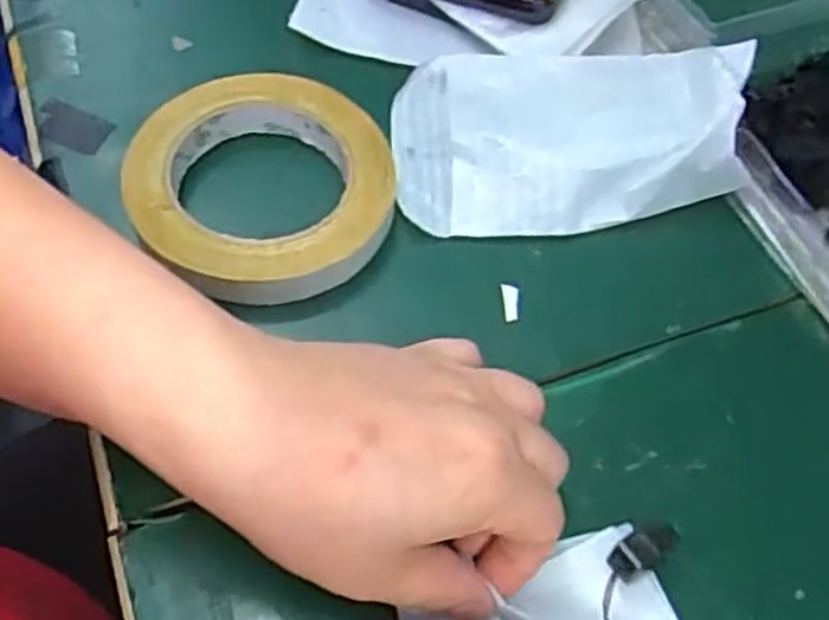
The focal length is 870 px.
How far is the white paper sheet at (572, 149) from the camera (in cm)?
39.1
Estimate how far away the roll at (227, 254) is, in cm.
38.1
